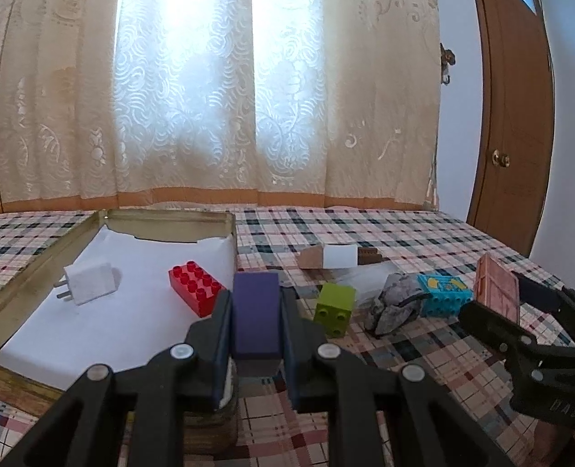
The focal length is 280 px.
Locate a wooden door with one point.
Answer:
[509, 122]

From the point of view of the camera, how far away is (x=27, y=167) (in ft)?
1.197

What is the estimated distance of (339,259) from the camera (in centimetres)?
28.2

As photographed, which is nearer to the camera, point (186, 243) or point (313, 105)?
point (186, 243)

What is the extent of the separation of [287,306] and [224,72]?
464 mm

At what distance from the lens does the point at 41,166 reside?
1.247ft

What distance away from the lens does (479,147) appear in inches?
30.48

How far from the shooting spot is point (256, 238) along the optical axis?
0.418 m

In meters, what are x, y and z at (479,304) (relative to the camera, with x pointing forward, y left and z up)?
(0.126, -0.109, -0.040)

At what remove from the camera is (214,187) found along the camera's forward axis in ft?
1.733

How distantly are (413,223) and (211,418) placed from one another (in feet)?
1.897

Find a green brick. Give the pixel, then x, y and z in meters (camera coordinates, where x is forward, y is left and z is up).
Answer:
(336,308), at (0.225, -0.042, -0.063)

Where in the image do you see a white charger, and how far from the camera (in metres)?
(88,283), 0.208 metres

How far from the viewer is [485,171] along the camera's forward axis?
82.2 centimetres

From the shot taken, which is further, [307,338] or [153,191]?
[153,191]

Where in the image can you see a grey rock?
(393, 311)

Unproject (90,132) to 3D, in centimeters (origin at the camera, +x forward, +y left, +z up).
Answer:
(39.0, 35.5, 18.8)

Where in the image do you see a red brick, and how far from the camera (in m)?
(195, 288), 0.237 m

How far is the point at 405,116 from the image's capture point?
56.0 cm

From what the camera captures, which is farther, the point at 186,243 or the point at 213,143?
the point at 213,143

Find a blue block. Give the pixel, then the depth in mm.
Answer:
[443, 295], 258 mm

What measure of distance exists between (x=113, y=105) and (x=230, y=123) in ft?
0.726

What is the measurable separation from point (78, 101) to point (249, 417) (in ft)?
1.774
